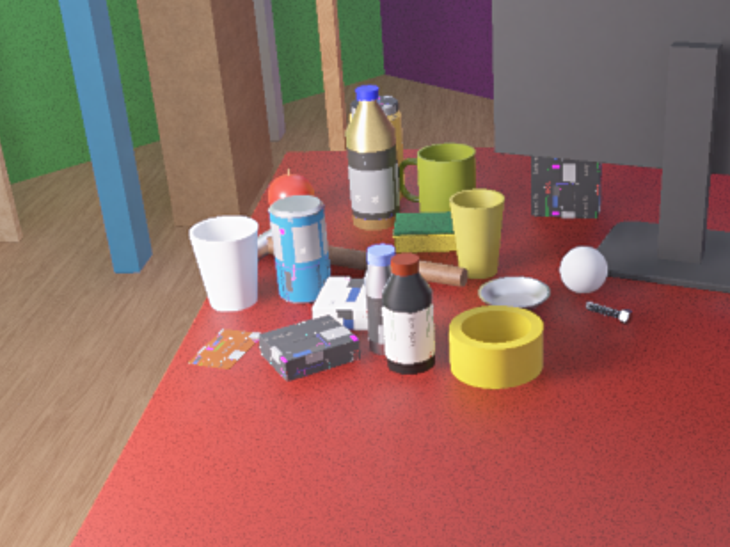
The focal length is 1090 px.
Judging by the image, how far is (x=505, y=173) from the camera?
1.747 meters

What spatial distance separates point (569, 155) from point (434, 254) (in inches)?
8.71

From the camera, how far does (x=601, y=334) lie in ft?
4.072

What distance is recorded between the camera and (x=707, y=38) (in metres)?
1.283

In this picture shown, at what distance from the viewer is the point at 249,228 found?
1.377 m

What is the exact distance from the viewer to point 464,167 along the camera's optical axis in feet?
5.019

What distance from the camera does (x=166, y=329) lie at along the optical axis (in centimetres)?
291.8

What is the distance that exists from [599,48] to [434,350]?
0.442m

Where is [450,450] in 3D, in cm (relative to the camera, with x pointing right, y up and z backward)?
(8.3, -17.2, -105.3)

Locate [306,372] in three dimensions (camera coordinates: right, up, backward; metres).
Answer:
(-0.064, -0.108, -1.202)

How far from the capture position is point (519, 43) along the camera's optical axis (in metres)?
1.393

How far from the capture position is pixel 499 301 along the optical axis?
4.360 feet

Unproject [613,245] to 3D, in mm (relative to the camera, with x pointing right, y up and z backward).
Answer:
(329, 37, -1438)

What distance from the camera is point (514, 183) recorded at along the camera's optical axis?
5.582ft
